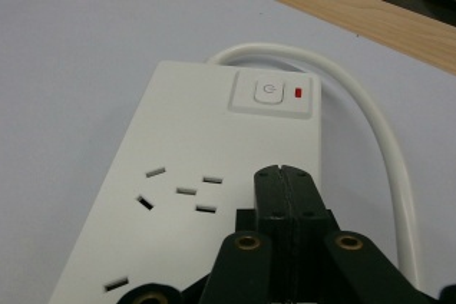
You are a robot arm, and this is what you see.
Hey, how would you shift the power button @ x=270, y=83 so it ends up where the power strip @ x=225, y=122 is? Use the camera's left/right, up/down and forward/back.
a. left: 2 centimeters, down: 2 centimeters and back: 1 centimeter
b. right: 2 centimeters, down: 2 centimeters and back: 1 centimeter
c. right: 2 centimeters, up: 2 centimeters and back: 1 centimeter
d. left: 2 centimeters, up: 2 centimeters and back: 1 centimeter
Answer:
a. left: 2 centimeters, down: 2 centimeters and back: 1 centimeter
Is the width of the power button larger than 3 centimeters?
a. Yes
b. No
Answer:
b. No
